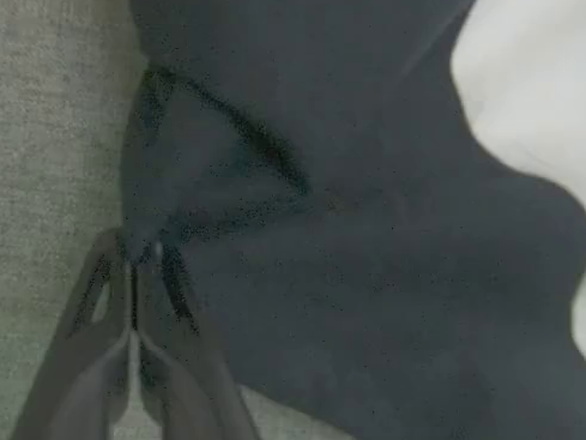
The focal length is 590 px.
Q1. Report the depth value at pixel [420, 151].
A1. 16.9 cm

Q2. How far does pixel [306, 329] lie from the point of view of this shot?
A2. 15.5 cm

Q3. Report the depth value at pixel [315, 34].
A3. 14.2 cm

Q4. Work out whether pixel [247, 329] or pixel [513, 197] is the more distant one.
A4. Pixel [513, 197]

